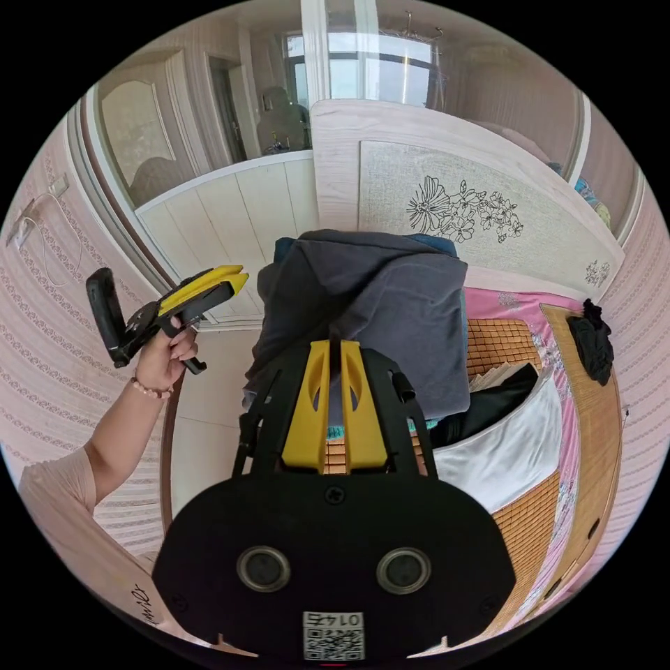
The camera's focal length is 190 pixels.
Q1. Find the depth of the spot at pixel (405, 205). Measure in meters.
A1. 0.382 m

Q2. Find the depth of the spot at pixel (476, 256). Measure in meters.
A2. 0.472 m

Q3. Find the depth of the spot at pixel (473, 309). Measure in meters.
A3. 0.542 m

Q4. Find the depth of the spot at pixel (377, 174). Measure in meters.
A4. 0.326 m

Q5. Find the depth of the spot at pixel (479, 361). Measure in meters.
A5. 0.466 m

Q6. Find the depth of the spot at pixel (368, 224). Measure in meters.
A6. 0.433 m

